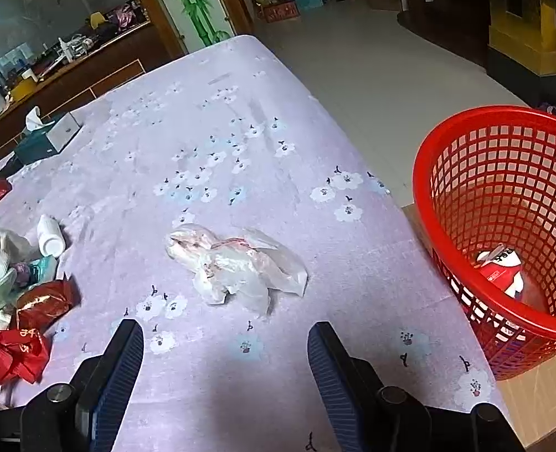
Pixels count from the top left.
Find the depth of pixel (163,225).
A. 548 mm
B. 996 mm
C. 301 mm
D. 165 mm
C.
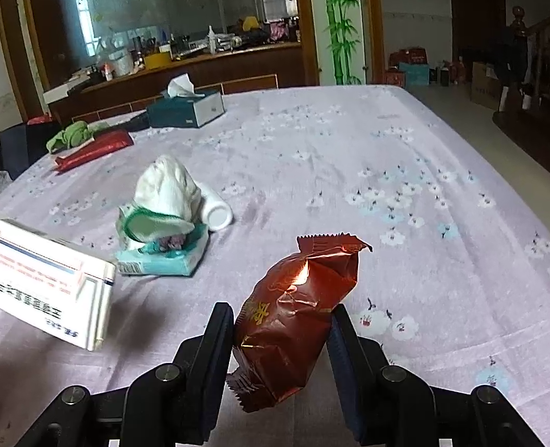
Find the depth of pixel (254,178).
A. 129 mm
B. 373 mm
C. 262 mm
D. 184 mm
B.
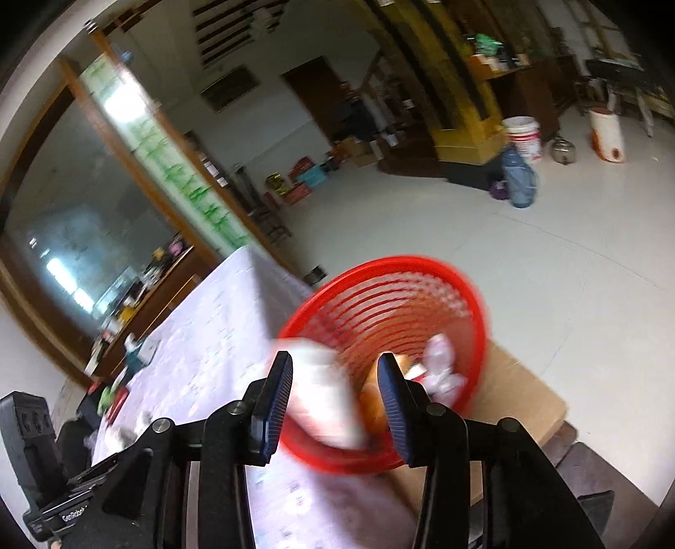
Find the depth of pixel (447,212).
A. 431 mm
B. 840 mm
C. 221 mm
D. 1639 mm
D.
